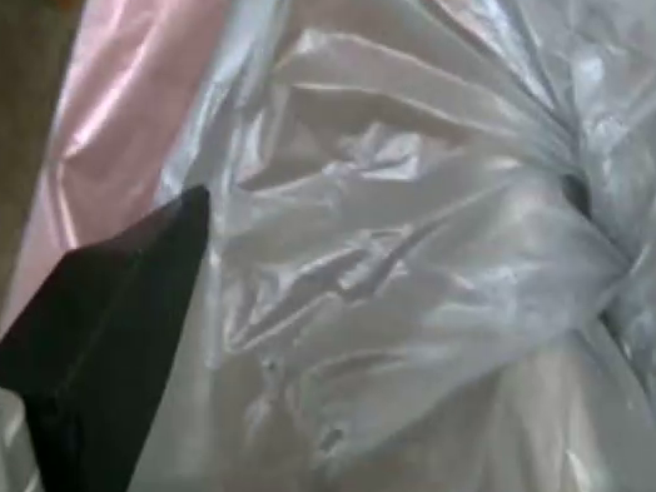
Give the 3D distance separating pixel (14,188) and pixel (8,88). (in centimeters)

6.5 cm.

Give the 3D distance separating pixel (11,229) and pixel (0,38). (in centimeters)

12.3 cm.

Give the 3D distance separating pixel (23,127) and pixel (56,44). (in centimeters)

5.8 cm.

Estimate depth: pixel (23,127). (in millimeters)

443 mm.

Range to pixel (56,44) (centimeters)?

47.0 cm.

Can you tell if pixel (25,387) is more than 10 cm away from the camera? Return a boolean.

False

